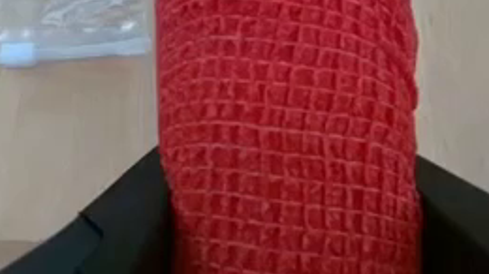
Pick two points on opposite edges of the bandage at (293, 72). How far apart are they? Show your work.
Real span ≈ 3.8 cm
Endpoints: (156, 77), (415, 68)
Apparent span = √((415 - 156)² + (77 - 68)²) = 259 px
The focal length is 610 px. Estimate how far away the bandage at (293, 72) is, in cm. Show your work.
Distance from the camera = focal length · real span / apparent span = 610 · 3.8 / 259 = 8.9 cm
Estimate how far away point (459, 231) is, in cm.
7.0
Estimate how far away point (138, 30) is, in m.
0.27
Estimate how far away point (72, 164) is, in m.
0.24
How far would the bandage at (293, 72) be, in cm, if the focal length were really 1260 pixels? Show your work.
Distance from the camera = focal length · real span / apparent span = 1260 · 3.8 / 259 = 18.5 cm
